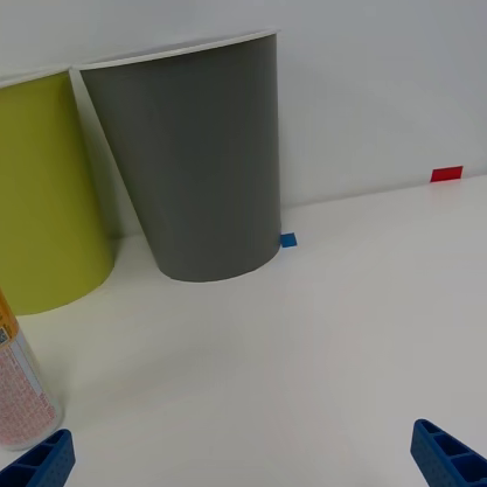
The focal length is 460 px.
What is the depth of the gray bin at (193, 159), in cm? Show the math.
Physical size ~ 23.1 cm
Edge pixels: (175, 47), (213, 280)
Apparent size = sqrt((213 - 175)**2 + (280 - 47)**2) = 236 px
Distance from the camera = focal length * physical size / apparent size = 460 * 23.1 / 236 = 45.0 cm
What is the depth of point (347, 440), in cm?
30.4
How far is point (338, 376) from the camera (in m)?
0.356
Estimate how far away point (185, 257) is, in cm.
49.7
